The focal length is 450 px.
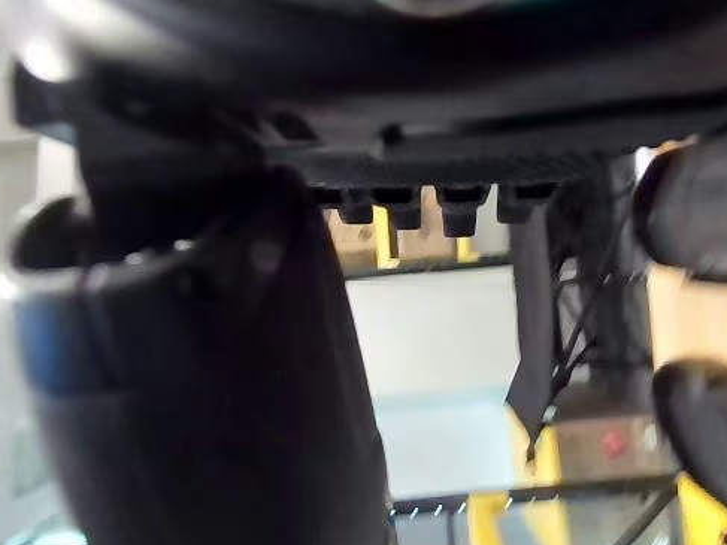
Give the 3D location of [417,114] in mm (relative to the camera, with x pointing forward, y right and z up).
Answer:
(60, 7, 21)

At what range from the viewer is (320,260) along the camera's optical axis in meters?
0.068

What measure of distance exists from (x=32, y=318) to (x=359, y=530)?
59mm

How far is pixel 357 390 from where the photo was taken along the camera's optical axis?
76 millimetres

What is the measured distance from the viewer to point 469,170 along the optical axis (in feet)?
0.252

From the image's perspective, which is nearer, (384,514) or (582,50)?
(582,50)

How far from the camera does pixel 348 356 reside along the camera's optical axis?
73 millimetres

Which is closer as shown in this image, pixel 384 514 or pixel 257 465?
pixel 257 465

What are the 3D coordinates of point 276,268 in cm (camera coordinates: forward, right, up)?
(6.1, -1.2, 0.1)

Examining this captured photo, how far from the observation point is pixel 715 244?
0.343 m

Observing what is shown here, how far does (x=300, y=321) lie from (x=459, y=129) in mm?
35

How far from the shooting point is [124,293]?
0.053 meters

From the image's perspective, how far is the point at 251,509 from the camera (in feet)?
0.212

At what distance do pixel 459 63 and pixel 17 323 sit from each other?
5.9 centimetres

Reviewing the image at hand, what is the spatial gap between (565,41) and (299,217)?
4.0 cm

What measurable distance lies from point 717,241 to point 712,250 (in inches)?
0.43

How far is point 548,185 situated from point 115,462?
0.105 m

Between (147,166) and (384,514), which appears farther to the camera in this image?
(384,514)

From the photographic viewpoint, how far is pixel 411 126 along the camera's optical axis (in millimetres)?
62

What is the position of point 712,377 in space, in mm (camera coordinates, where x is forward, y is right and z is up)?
(363, 292, -88)

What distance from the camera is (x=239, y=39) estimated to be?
54 millimetres
